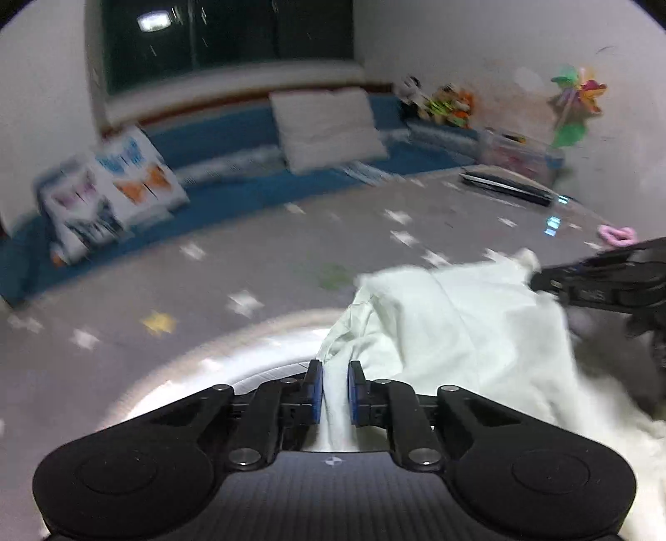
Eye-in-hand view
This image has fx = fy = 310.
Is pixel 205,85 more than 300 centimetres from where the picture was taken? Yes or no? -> No
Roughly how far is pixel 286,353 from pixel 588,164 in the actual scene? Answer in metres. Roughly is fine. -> 1.68
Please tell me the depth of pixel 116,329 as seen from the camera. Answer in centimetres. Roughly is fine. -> 22
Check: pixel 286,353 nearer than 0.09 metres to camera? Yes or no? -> No
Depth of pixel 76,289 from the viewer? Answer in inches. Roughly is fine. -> 11
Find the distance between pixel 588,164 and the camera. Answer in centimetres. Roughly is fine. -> 105
